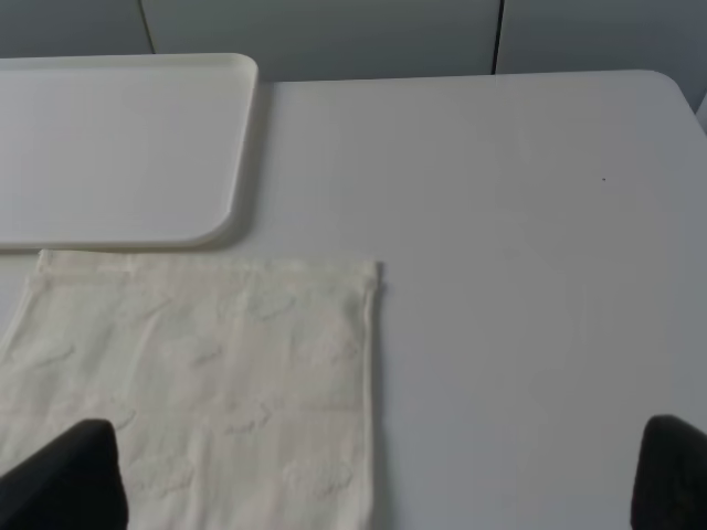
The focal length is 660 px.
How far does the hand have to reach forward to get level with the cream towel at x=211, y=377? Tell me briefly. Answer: Looks like 27.2 cm.
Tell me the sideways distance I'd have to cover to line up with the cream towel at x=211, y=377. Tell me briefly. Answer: 9.3 cm left to line up with the cream towel at x=211, y=377.
